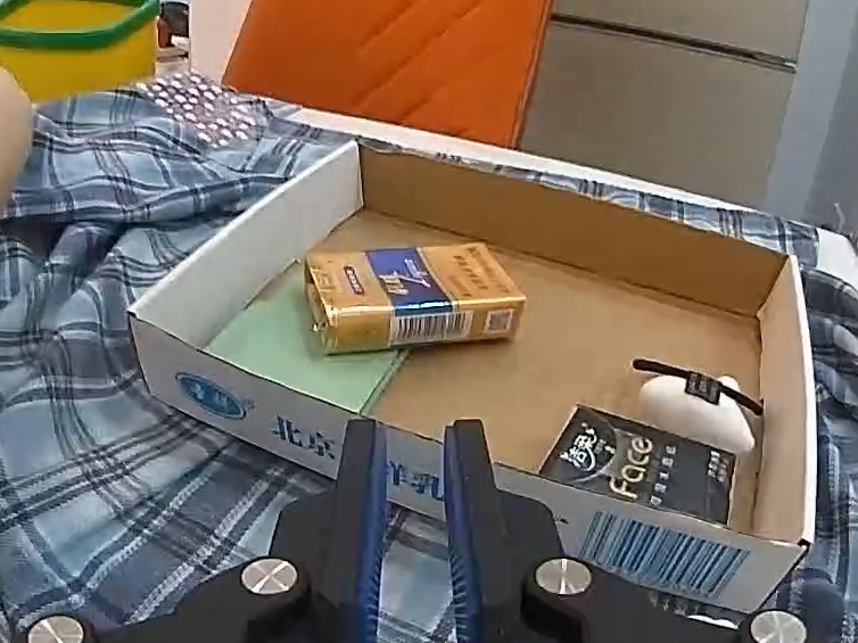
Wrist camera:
Input: What's the span of the small gold box @ (396, 295) along its longest direction? I need it in metres.
Output: 0.09 m
Input: Camera-to-cardboard box @ (617, 285) range? I need it in metres.
Output: 0.35 m
